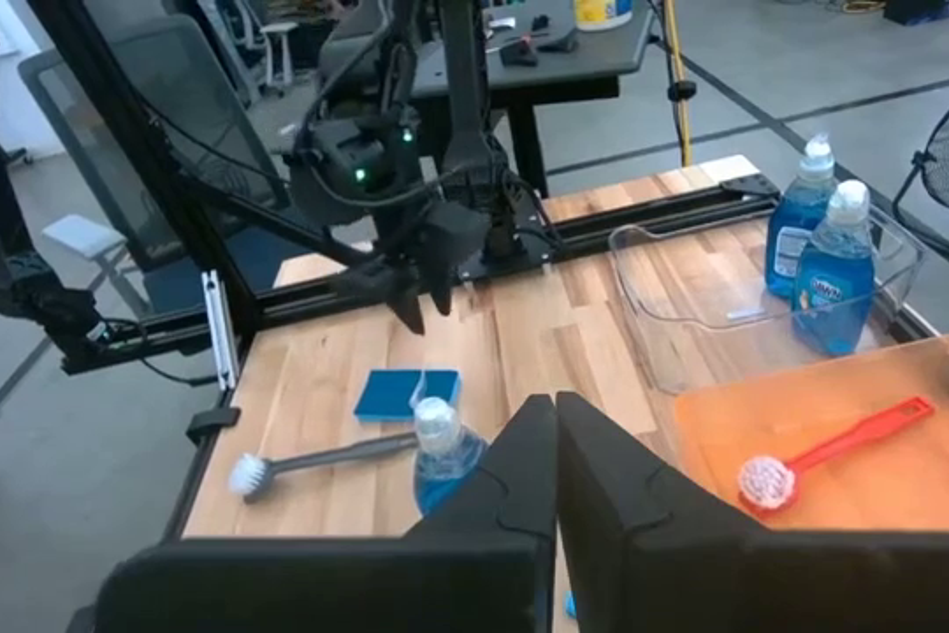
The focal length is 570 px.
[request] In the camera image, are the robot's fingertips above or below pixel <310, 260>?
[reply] Below.
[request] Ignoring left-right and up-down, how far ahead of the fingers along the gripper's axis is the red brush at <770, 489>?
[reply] About 262 mm.
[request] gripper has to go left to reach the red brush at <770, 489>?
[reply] Nope.
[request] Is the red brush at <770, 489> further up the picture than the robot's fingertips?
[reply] Nope.
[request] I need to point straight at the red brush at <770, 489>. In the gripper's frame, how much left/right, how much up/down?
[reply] Right by 193 mm / down by 214 mm.
